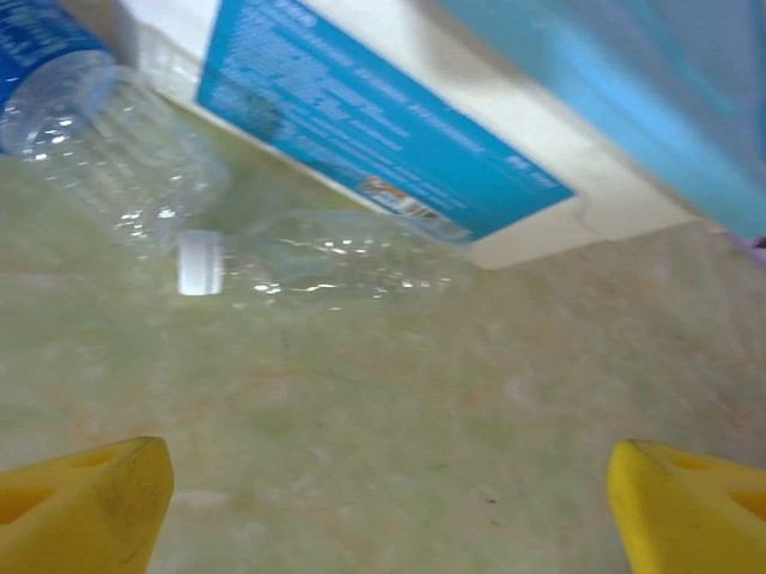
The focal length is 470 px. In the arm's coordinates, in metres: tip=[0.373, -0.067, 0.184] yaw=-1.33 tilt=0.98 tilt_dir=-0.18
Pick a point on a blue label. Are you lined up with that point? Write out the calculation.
Blue label: at (38, 43)
Where the gripper would land if it went straight down: (212, 444)
Error right in the picture ≈ -0.098 m
Error up in the picture ≈ 0.141 m
Picture right, in the arm's axes = (cos(yaw), sin(yaw)) = (cos(-1.33), sin(-1.33)) = (0.238, -0.971)
Picture up, in the arm's axes = (-sin(yaw), cos(yaw)) = (0.971, 0.238)
Move = error right * picture right + error up * picture up = -0.098 * (0.238, -0.971) + 0.141 * (0.971, 0.238) = (0.114, 0.129) m
New position = tip + move = (0.373, -0.067) + (0.114, 0.129) = (0.487, 0.062) m
Distance to move = sqrt(0.114^2 + 0.129^2) = 0.172 m
Lined up (within 0.02 m)? 0.172 >= 0.02, so no
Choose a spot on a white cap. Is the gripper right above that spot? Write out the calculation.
White cap: at (200, 263)
Where the gripper would land if it went straight down: (212, 444)
Error right in the picture ≈ -0.024 m
Error up in the picture ≈ 0.080 m
Picture right, in the arm's axes = (cos(yaw), sin(yaw)) = (cos(-1.33), sin(-1.33)) = (0.238, -0.971)
Picture up, in the arm's axes = (-sin(yaw), cos(yaw)) = (0.971, 0.238)
Move = error right * picture right + error up * picture up = -0.024 * (0.238, -0.971) + 0.080 * (0.971, 0.238) = (0.072, 0.042) m
New position = tip + move = (0.373, -0.067) + (0.072, 0.042) = (0.445, -0.025) m
Distance to move = sqrt(0.072^2 + 0.042^2) = 0.083 m
Lined up (within 0.02 m)? 0.083 >= 0.02, so no
